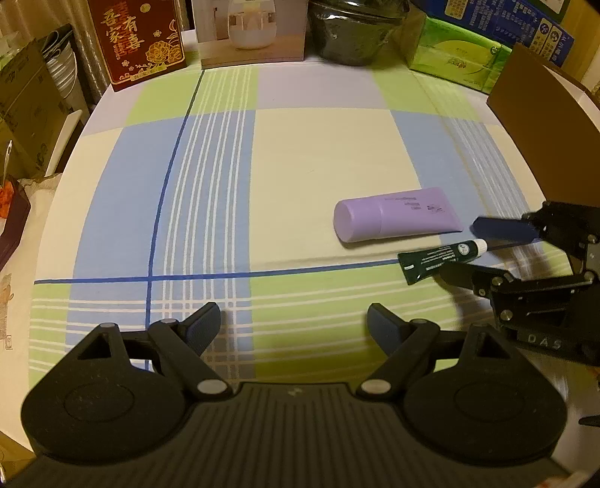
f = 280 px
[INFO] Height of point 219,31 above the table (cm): 5.2
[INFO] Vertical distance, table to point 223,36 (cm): 4.5
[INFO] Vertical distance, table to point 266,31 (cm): 4.6
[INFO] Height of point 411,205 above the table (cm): 2.2
